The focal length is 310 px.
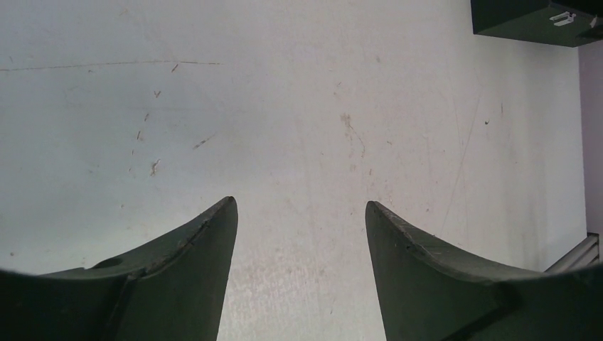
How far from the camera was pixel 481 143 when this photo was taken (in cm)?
38.2

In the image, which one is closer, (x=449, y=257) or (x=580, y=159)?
(x=449, y=257)

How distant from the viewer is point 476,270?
66 millimetres

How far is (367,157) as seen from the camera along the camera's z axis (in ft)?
0.894

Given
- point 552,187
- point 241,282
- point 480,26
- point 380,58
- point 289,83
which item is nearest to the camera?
point 241,282

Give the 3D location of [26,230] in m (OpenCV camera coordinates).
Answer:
(-0.134, 0.029, 0.147)

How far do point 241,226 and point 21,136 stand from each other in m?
0.124

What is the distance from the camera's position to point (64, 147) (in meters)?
0.155

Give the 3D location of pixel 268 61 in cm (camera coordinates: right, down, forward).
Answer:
(-2.5, -7.9, 21.9)

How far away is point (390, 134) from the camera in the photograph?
289 mm

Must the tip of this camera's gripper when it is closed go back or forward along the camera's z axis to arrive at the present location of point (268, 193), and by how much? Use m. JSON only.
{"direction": "forward", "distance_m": 0.069}

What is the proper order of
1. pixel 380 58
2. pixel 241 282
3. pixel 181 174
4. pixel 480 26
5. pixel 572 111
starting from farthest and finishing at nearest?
pixel 572 111 > pixel 480 26 > pixel 380 58 > pixel 241 282 > pixel 181 174

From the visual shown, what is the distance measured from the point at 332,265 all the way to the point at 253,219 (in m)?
0.082

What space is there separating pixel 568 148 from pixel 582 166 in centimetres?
8.5

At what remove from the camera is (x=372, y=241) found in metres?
0.131

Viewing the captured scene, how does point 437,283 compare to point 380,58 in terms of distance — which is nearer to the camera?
point 437,283

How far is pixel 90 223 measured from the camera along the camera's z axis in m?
0.161

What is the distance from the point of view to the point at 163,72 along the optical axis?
18.1cm

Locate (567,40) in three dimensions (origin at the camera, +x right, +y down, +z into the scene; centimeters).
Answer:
(41.5, -20.7, 47.8)

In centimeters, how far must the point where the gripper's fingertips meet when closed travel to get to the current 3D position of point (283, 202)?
7.7

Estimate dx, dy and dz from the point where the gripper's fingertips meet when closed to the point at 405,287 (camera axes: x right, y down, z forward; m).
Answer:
(0.033, 0.017, -0.059)

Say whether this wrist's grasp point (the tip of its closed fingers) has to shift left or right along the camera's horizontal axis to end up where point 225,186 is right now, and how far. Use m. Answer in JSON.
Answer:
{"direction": "left", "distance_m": 0.049}

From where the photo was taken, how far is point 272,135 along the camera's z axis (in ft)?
0.723

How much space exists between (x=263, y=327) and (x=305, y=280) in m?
0.045

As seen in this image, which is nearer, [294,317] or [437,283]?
[437,283]

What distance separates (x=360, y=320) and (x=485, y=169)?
25.5 cm

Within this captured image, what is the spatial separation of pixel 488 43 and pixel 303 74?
0.302 m
